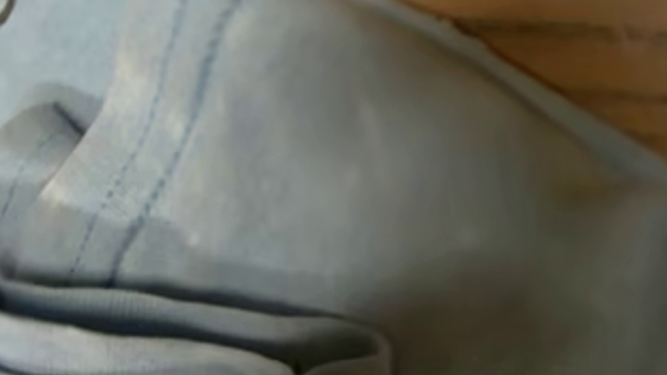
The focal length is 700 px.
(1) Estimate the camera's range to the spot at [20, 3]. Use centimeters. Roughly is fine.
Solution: 13
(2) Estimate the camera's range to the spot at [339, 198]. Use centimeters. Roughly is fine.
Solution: 11
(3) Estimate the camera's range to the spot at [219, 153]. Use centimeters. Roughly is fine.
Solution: 12
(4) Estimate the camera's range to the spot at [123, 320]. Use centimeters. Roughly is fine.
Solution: 12
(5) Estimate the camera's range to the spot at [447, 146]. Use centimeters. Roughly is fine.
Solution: 11
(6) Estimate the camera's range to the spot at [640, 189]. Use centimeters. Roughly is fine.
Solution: 11
